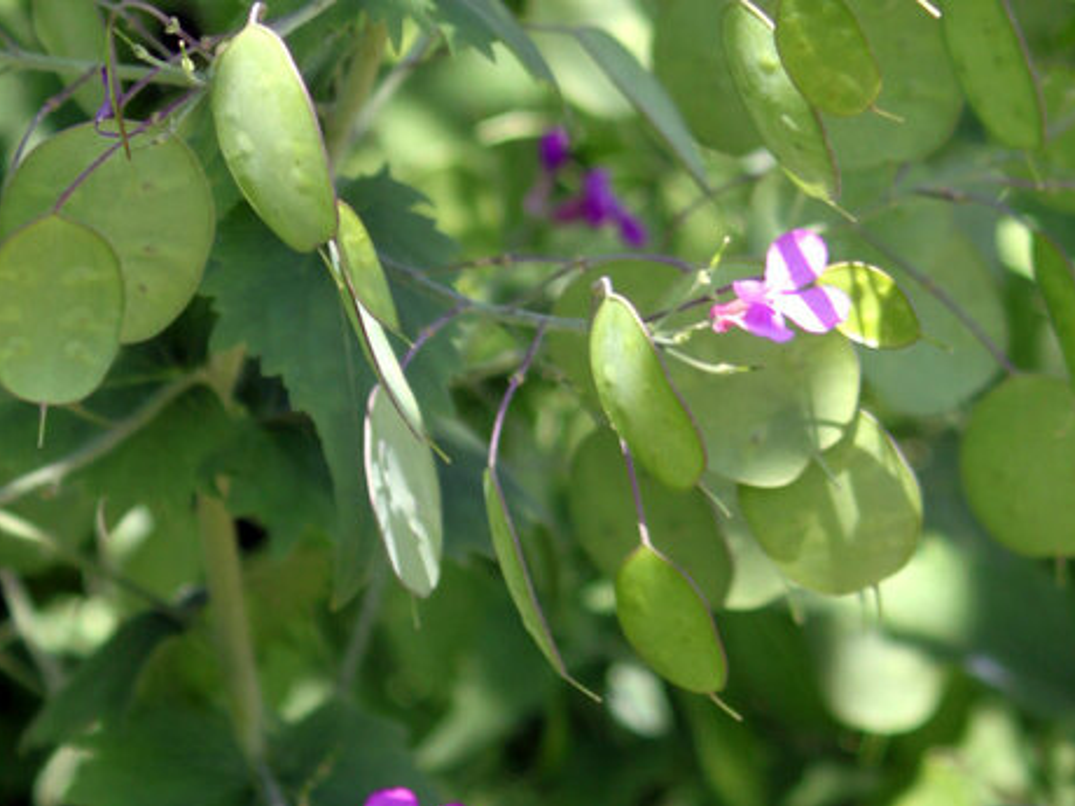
Question: If you measured from the camera, would the green seed pod at (x=274, y=139) or the spot at pixel (x=417, y=339) be closer?
Answer: the green seed pod at (x=274, y=139)

Question: depth from camera for the purple flower at (x=786, y=293)
Answer: 53.0cm

Question: What depth would a depth sensor at the camera report for the spot at pixel (x=996, y=414)?
Answer: 63.0cm

Question: What's the camera depth reading for the spot at pixel (x=195, y=405)?
Answer: 65.4cm

Question: How far is the spot at pixel (x=230, y=617) from where the picture was taken?
Answer: 69.3cm

Question: Checking: how far is the green seed pod at (x=274, y=139) from the purple flower at (x=786, y=293)?
Answer: 10.7cm

Question: How far is it from the spot at pixel (x=417, y=339) over to the spot at pixel (x=996, y=414)?
Answer: 14.3cm

Question: In three-dimensional space, how far apart are the spot at pixel (x=195, y=405) and the spot at pixel (x=230, y=617)?
Answer: 6.5cm

